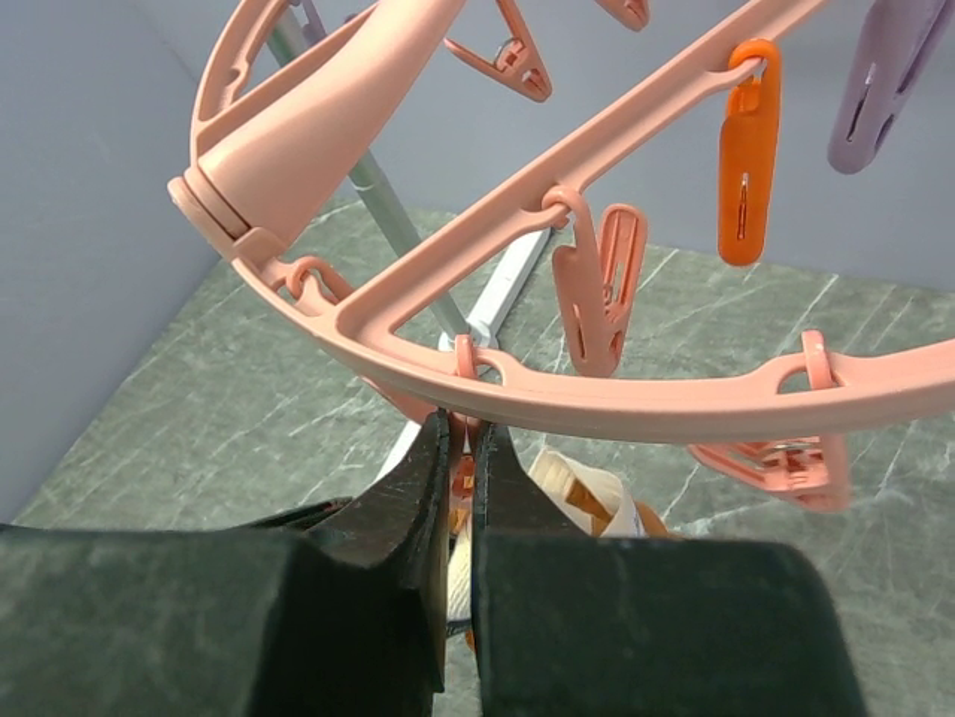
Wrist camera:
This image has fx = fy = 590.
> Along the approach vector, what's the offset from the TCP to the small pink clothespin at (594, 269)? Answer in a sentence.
Ignoring sideways offset, the small pink clothespin at (594, 269) is ahead of the fingertips along the gripper's pointing direction by 3.2 centimeters.
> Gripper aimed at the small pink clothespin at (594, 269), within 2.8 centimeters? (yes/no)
No.
